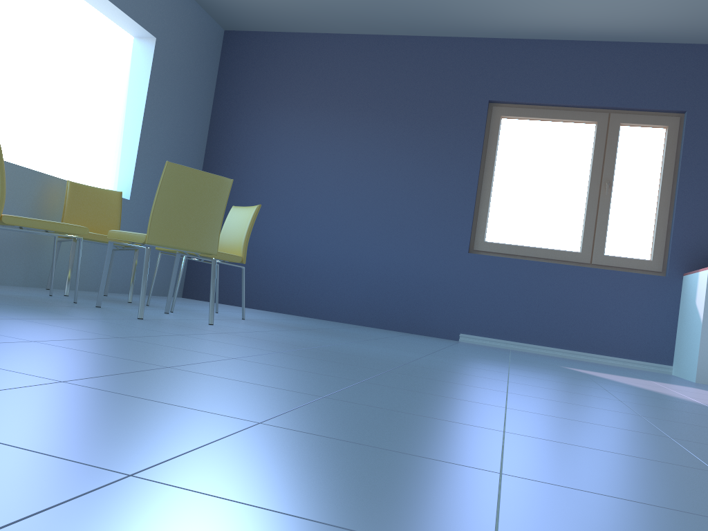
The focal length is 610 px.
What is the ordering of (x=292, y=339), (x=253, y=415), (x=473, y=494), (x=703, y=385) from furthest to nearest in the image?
(x=703, y=385) > (x=292, y=339) > (x=253, y=415) > (x=473, y=494)

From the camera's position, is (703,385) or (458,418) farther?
(703,385)

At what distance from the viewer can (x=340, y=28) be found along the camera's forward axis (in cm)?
529

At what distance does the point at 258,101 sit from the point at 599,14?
9.41 feet

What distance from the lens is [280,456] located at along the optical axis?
2.71 feet

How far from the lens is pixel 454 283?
4948 mm

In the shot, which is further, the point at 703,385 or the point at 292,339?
the point at 703,385

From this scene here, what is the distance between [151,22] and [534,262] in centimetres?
346

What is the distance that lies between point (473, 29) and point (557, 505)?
476 centimetres

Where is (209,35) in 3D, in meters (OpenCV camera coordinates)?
(-1.28, -2.04, 5.44)

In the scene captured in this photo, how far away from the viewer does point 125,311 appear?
298 centimetres

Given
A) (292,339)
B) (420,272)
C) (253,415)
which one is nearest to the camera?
(253,415)

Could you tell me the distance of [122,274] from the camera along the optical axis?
184 inches

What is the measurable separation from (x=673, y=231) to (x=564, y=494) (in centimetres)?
431

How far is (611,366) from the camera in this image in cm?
449

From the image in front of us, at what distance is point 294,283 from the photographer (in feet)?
17.4

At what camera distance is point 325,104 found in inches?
211

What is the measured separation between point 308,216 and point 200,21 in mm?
1905

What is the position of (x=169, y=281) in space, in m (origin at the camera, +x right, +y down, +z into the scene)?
(-1.60, 0.13, 5.31)

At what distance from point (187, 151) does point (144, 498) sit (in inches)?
198

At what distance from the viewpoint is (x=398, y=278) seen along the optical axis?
507 cm

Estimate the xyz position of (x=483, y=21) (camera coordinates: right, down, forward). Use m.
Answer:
(1.01, -1.90, 4.78)

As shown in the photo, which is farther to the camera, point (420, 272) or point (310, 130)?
point (310, 130)
